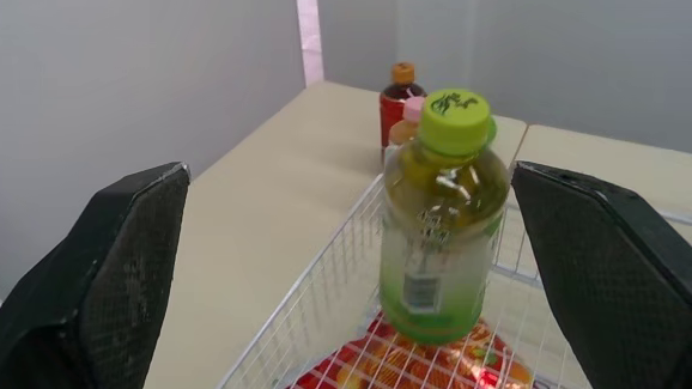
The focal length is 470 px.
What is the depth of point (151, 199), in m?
0.079
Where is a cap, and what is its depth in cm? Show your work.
Pixel: (454, 129)
Opposite edges: (422, 116), (489, 127)
Span in the image = sqrt((489 - 422)^2 + (127 - 116)^2) = 68 px
Actual span: about 2.7 cm
Distance = focal length * actual span / span in the image = 470 * 2.7 / 68 = 18.7 cm
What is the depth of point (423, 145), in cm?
20.6
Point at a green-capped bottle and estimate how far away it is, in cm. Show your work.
Pixel: (445, 183)
Opposite edges: (385, 213), (501, 218)
Span in the image = sqrt((501 - 385)^2 + (218 - 213)^2) = 116 px
Actual span: about 5.3 cm
Distance = focal length * actual span / span in the image = 470 * 5.3 / 116 = 21.5 cm
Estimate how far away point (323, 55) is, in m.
1.006
